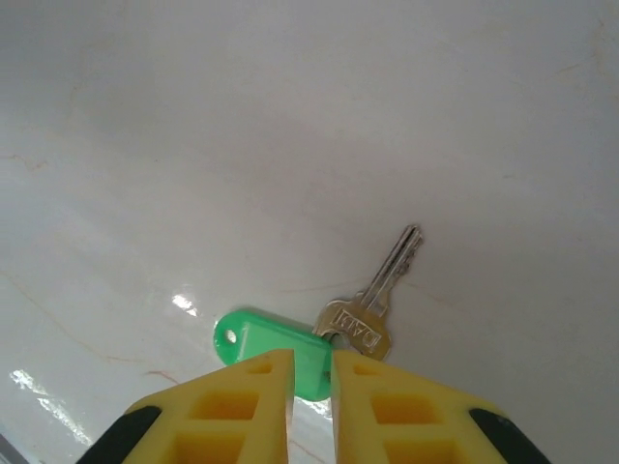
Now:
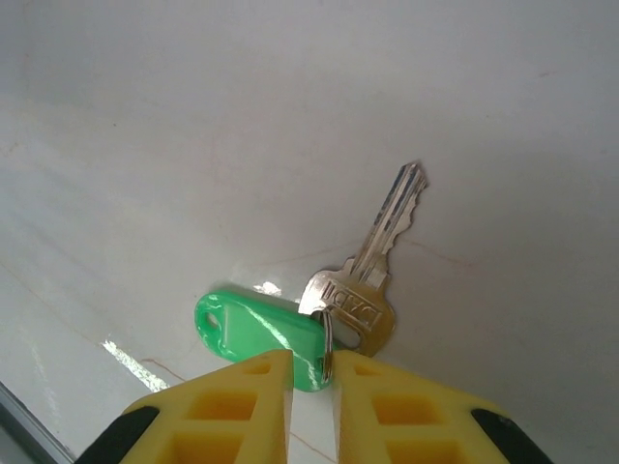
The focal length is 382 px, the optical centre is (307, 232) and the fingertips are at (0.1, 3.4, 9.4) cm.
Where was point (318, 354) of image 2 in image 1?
[325, 368]
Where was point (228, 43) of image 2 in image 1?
[273, 114]
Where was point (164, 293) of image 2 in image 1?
[183, 311]
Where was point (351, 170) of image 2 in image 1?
[366, 224]
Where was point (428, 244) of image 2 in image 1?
[423, 287]
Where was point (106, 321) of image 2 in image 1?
[115, 334]
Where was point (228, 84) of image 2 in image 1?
[269, 145]
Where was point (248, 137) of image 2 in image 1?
[281, 188]
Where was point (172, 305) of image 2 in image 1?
[189, 322]
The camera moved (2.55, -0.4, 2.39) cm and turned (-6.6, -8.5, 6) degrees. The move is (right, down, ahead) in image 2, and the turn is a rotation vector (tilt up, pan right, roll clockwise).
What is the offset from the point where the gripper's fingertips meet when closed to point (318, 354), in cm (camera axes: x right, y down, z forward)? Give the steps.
In image 1: (325, 368)
Lens distortion: small
Without the rotation = (325, 368) rotated by (6.6, 8.5, -6) degrees = (393, 317)
Disparity in x = 393 - 318 = 75 px
Pixels from centre = 393 - 307 = 86 px
Depth = (focal length × move right - pixels from centre × move ahead) / disparity = (382 × 2.55 - 86 × 2.39) / 75 = (974.1 - 205.54) / 75 = 768.56 / 75 = 10.2 cm
Right of the camera = (x - centre x) × depth / focal length = (318 - 307) × 10.2 / 382 = 0.3 cm
Down from the camera = (y - centre y) × depth / focal length = (354 - 232) × 10.2 / 382 = 3.3 cm
Offset = (right, down, depth) - fingertips = (0.3, 3.3, 10.2) - (0.1, 3.4, 9.4) = (0.2, -0.1, 0.8) cm
Is that point where the fingertips would close? maybe
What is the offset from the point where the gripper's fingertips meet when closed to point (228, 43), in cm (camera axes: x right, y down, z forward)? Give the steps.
In image 1: (273, 114)
Lens distortion: small
Without the rotation = (273, 114) rotated by (6.6, 8.5, -6) degrees = (315, 66)
Disparity in x = 315 - 228 = 87 px
Pixels from centre = 315 - 307 = 8 px
Depth = (focal length × move right - pixels from centre × move ahead) / disparity = (382 × 2.55 - 8 × 2.39) / 87 = (974.1 - 19.12) / 87 = 954.98 / 87 = 11.0 cm
Right of the camera = (x - centre x) × depth / focal length = (228 - 307) × 11.0 / 382 = -2.3 cm
Down from the camera = (y - centre y) × depth / focal length = (43 - 232) × 11.0 / 382 = -5.4 cm
Offset = (right, down, depth) - fingertips = (-2.3, -5.4, 11.0) - (0.1, 3.4, 9.4) = (-2.4, -8.8, 1.6) cm
Is that point where the fingertips would close? no
